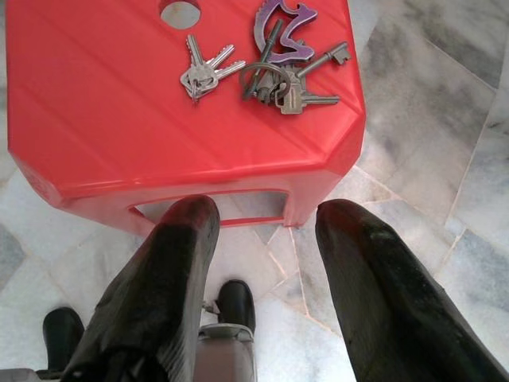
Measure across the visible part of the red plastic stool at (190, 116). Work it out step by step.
True span ~ 25.8 cm
Edge pixels: (9, 116), (364, 116)
Apparent span = 364 - 9 = 355 px
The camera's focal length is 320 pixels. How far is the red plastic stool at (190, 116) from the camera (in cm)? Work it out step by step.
Depth = focal length * true span / apparent span = 320 * 25.8 / 355 = 23.3 cm
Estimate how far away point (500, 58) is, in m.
0.729
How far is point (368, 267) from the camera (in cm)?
6.5
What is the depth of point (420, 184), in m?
0.681
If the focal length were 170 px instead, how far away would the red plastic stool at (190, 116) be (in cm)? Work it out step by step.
Depth = focal length * true span / apparent span = 170 * 25.8 / 355 = 12.4 cm
